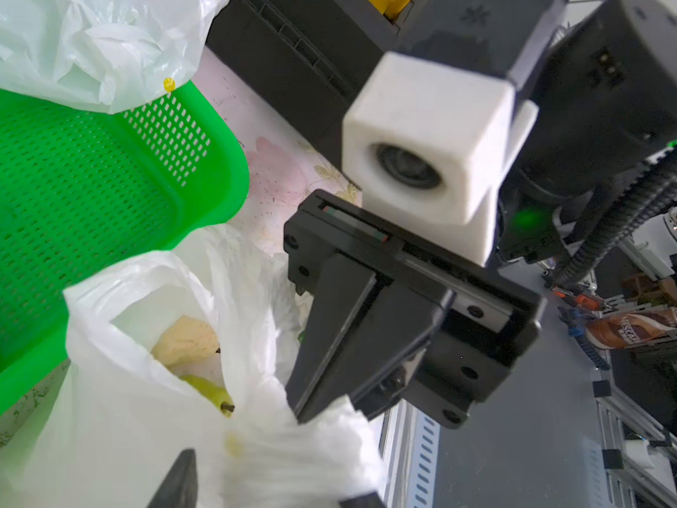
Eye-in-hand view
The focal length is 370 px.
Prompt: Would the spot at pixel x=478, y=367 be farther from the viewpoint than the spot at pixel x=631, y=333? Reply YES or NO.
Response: NO

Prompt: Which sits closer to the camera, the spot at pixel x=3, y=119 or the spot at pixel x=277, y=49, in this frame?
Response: The spot at pixel x=3, y=119

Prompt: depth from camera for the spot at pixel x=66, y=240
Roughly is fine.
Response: 305 mm

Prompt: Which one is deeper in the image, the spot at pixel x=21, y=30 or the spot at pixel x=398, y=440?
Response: The spot at pixel x=398, y=440

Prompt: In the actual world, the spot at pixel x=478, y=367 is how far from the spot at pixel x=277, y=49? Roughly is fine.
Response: 459 mm

